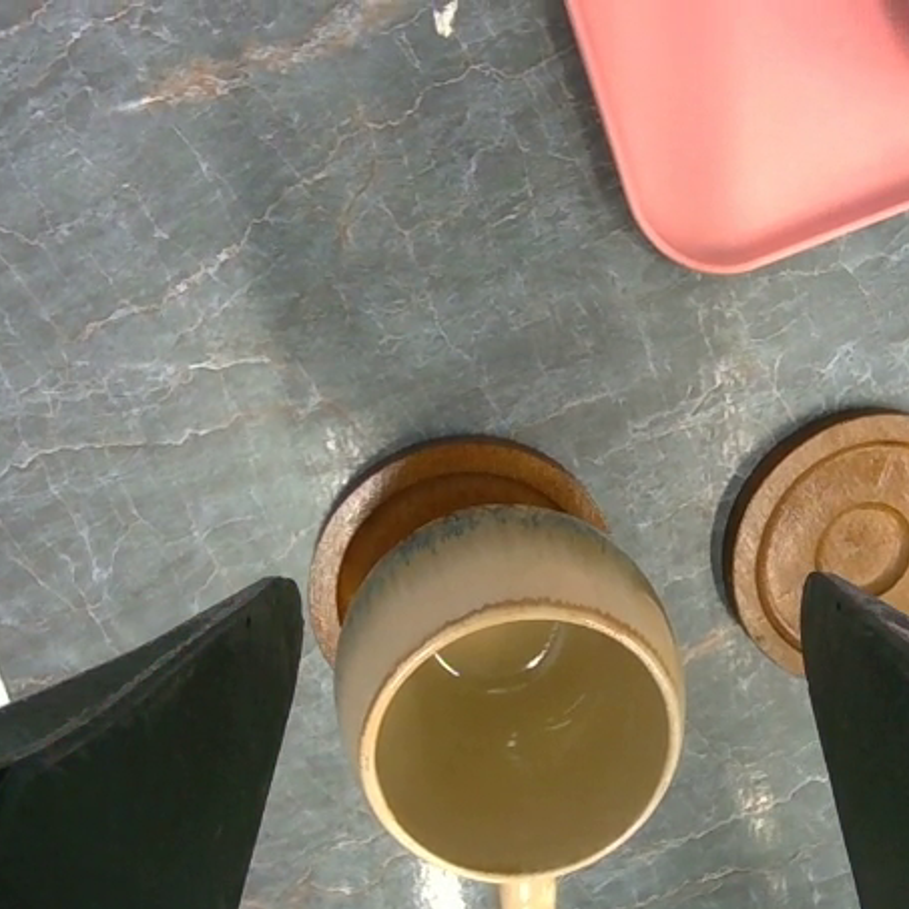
Determine the left-right offset of the pink tray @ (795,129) from the fingertips.
A. 83 millimeters to the left B. 83 millimeters to the right

B.

How far away along the pointing direction is the coaster @ (871,502) from the gripper fingertips?
A. 75 millimeters B. 120 millimeters C. 46 millimeters D. 29 millimeters

B.

Tell me the sideways distance I'd have to cover to line up with the coaster @ (871,502).
A. 121 millimeters to the left B. 121 millimeters to the right

B.

Is the tan cup to your left, gripper-wise?
A. Yes B. No

A.

